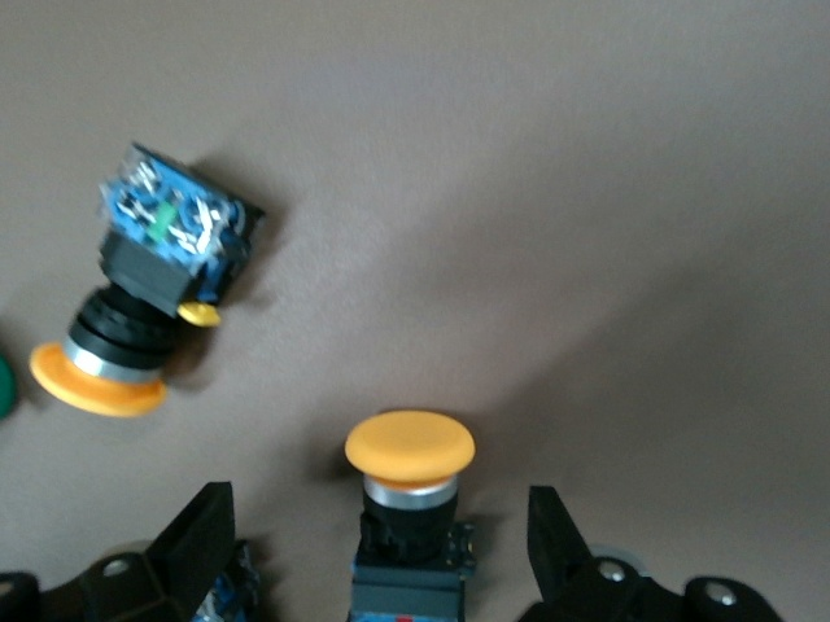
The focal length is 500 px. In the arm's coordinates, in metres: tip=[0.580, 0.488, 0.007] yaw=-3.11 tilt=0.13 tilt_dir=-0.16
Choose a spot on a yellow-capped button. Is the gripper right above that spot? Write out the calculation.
Yellow-capped button: at (409, 499)
Going straight down, the gripper lands at: (385, 495)
Gap right in the picture ≈ 0.011 m
Gap up in the picture ≈ 0.009 m
Picture right, in the arm's axes = (cos(yaw), sin(yaw)) = (cos(-3.11), sin(-3.11)) = (-1.000, -0.032)
Picture up, in the arm's axes = (-sin(yaw), cos(yaw)) = (0.032, -1.000)
Move = gap right × picture right + gap up × picture up = 0.011 × (-1.000, -0.032) + 0.009 × (0.032, -1.000) = (-0.011, -0.009) m
Goal = tip + move = (0.580, 0.488) + (-0.011, -0.009) = (0.569, 0.479) m
Distance to move = √((-0.011)² + (-0.009)²) = 0.014 m
Lined up (within 0.02 m)? 0.014 < 0.02, so yes
